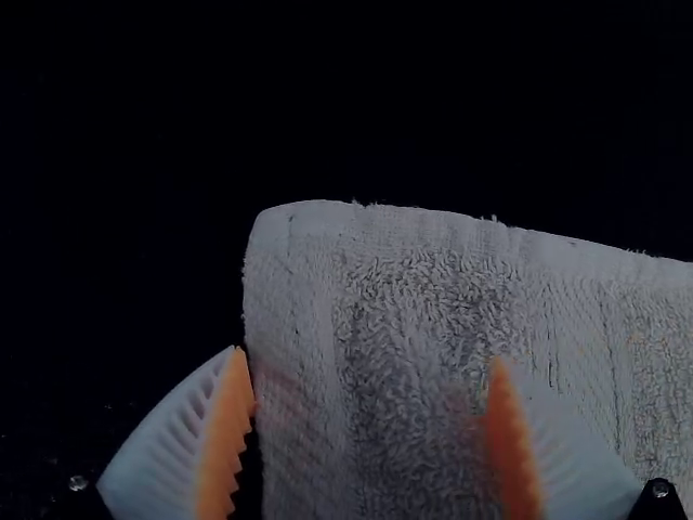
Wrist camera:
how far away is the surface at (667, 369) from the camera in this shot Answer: 132 millimetres
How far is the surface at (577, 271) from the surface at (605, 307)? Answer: 11 millimetres
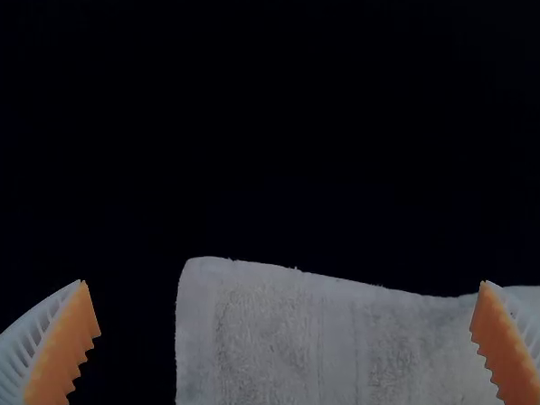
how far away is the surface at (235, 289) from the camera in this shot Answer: 216 millimetres
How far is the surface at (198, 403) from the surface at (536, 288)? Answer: 196 millimetres
